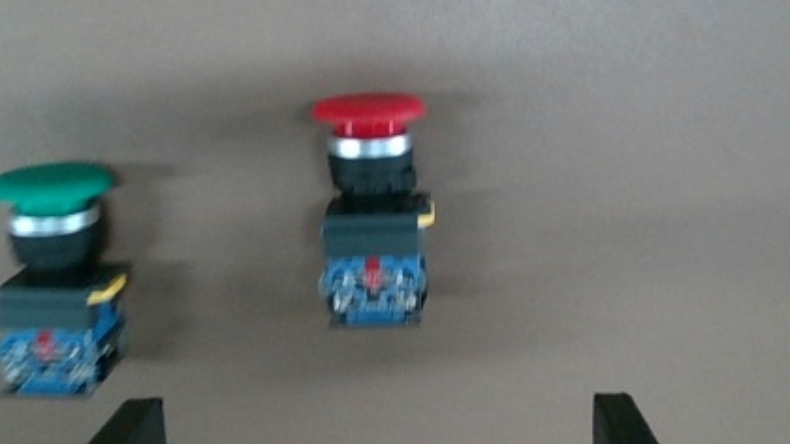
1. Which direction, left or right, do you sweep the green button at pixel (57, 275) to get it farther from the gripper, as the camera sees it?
Left
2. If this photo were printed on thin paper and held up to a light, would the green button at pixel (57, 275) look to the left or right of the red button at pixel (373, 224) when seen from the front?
Left
